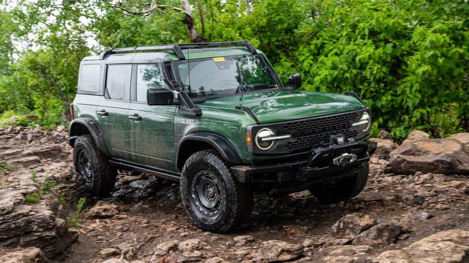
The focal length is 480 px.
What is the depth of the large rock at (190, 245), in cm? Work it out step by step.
Endpoints: (178, 246), (201, 243)
Physical span ≈ 23.8 cm
Span in pixels = sqrt((201 - 178)^2 + (246 - 243)^2) = 23 px
Distance = focal length * physical span / span in pixels = 480 * 23.8 / 23 = 496.7 cm
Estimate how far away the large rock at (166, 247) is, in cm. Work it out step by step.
Endpoints: (154, 253), (179, 242)
Physical span ≈ 26.7 cm
Span in pixels = sqrt((179 - 154)^2 + (253 - 242)^2) = 27 px
Distance = focal length * physical span / span in pixels = 480 * 26.7 / 27 = 474.7 cm
